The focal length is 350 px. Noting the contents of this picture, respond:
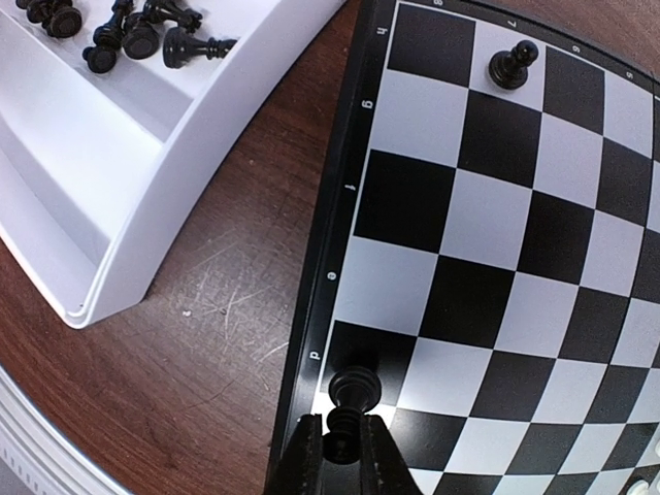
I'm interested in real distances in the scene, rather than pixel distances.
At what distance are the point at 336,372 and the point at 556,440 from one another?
11.2cm

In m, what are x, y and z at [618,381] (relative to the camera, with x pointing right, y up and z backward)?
(0.133, -0.064, -0.118)

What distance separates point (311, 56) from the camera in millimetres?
135

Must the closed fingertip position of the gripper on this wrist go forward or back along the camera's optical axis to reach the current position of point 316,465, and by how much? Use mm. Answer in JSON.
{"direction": "back", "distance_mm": 22}

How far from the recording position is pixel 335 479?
13.4 centimetres

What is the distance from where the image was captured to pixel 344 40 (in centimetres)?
13.3

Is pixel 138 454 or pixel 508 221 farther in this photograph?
pixel 138 454

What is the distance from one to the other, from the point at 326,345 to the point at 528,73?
13.0 cm

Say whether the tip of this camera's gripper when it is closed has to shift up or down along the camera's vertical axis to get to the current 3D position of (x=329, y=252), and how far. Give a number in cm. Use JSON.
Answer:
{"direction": "up", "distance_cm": 5.2}

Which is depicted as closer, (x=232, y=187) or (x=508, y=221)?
(x=508, y=221)

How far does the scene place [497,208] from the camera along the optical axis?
11.8 cm

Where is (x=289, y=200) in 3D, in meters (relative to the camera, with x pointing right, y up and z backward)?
(-0.019, 0.018, -0.141)

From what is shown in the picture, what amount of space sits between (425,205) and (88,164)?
162 mm

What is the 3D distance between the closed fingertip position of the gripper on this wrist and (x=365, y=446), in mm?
17

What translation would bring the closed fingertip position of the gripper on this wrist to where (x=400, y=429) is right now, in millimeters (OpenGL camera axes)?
(25, -21, -37)

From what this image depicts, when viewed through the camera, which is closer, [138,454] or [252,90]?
[252,90]

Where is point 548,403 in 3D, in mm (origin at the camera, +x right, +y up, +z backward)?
(93, -69, -122)

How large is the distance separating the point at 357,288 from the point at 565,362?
96 millimetres

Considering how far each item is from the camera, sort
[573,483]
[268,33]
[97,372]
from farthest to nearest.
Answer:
[97,372]
[573,483]
[268,33]

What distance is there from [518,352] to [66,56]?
0.851 ft

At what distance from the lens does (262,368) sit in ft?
0.488

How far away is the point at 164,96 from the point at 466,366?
6.85 inches

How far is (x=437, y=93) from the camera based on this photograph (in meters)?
0.116

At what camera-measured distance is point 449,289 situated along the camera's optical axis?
0.122 meters

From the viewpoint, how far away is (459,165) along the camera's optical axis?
118 mm

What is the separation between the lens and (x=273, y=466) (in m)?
0.137

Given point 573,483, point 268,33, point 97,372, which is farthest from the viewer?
point 97,372
